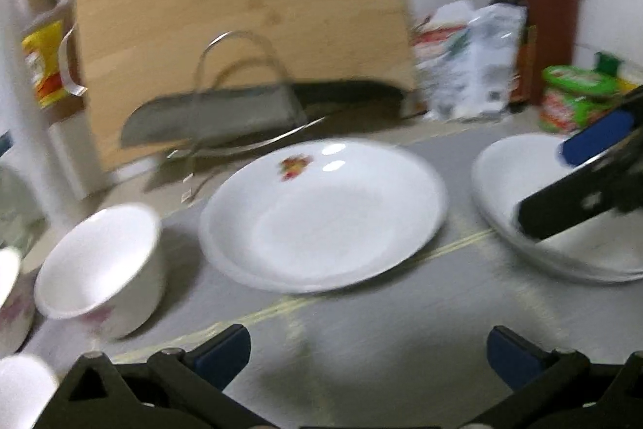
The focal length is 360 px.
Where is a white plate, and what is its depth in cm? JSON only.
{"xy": [315, 216], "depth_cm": 29.0}
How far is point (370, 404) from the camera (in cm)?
17.7
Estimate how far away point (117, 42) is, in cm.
24.5
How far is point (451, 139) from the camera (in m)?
0.39
